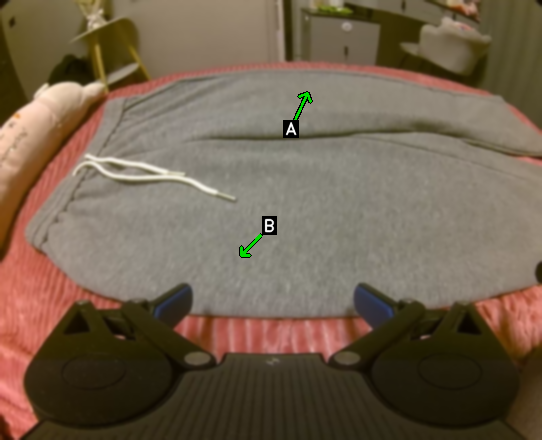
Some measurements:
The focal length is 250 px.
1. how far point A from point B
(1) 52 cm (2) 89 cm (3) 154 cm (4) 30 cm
4
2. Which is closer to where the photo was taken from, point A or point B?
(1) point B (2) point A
1
